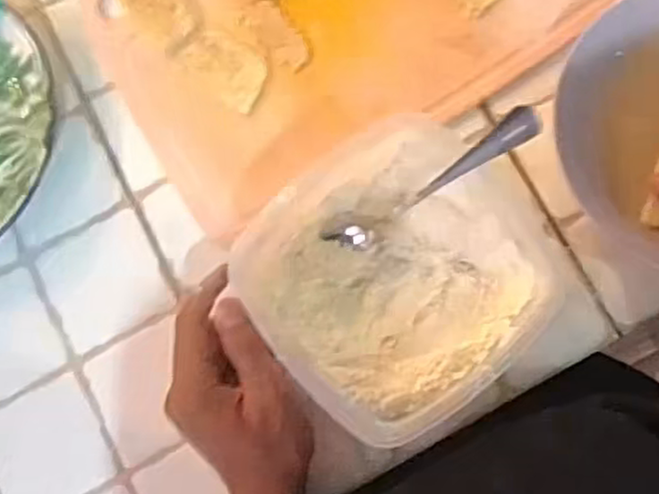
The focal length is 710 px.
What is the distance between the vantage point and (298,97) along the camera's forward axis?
511mm

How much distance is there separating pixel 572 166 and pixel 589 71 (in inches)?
2.45

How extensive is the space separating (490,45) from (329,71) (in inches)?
4.59

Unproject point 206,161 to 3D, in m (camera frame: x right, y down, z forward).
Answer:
(-0.084, -0.061, 0.516)

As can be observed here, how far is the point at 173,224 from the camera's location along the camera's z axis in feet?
1.713

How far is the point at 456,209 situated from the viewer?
48.3cm

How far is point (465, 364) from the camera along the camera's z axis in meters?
0.451

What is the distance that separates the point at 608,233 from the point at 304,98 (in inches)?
9.07

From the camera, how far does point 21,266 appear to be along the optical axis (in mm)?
542

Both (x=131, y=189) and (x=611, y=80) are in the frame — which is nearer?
(x=611, y=80)

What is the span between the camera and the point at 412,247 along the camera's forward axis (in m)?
0.485

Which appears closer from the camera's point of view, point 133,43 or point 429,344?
point 429,344

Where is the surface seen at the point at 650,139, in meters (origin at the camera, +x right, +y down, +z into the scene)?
(0.215, -0.072, 0.449)

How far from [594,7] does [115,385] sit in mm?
422

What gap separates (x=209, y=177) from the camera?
516 mm

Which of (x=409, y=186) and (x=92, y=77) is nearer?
(x=409, y=186)

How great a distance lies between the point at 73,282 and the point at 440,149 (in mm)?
269

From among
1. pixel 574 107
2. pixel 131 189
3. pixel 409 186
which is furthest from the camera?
pixel 131 189

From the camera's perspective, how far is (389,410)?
17.62 inches

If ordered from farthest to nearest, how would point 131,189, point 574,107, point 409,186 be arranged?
1. point 131,189
2. point 409,186
3. point 574,107

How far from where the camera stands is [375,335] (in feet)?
1.574

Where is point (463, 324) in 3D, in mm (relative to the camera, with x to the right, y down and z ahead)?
(90, 51, 471)

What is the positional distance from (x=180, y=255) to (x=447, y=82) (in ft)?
0.736
